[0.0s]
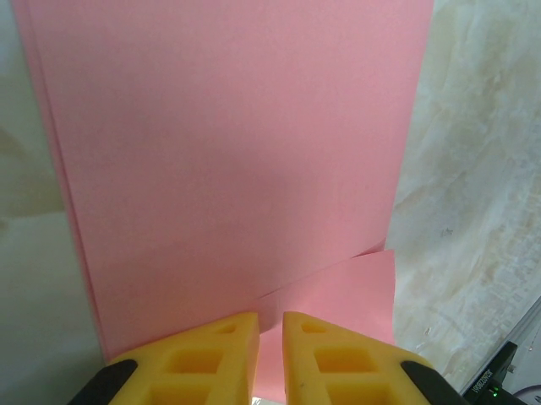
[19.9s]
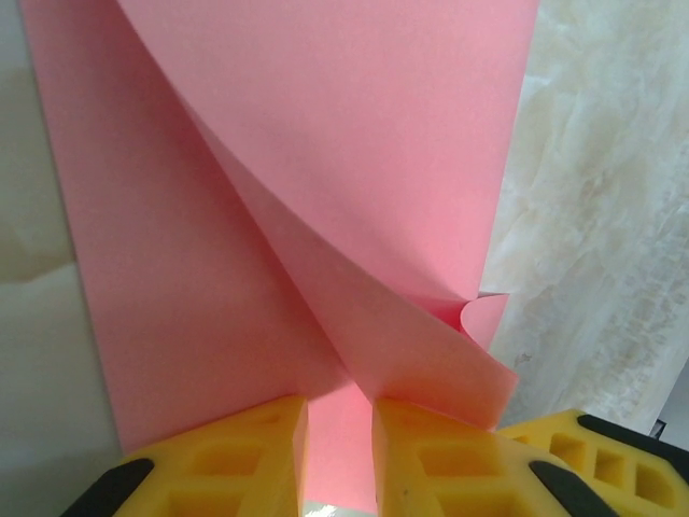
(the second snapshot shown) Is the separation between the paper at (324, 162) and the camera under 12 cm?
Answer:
yes
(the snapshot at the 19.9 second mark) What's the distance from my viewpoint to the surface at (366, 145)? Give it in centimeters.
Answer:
7.8 cm, roughly.
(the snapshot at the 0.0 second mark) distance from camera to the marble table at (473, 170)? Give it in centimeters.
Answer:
15.7 cm or so.
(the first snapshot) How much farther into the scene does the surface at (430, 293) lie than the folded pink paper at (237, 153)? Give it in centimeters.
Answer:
Roughly 10.4 cm.
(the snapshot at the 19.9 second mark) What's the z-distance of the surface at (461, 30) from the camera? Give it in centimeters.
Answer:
Roughly 8.3 cm.
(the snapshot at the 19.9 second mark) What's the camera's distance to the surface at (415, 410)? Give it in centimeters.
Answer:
Approximately 8.2 cm.
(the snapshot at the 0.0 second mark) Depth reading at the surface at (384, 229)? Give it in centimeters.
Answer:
It's 12.1 cm away.
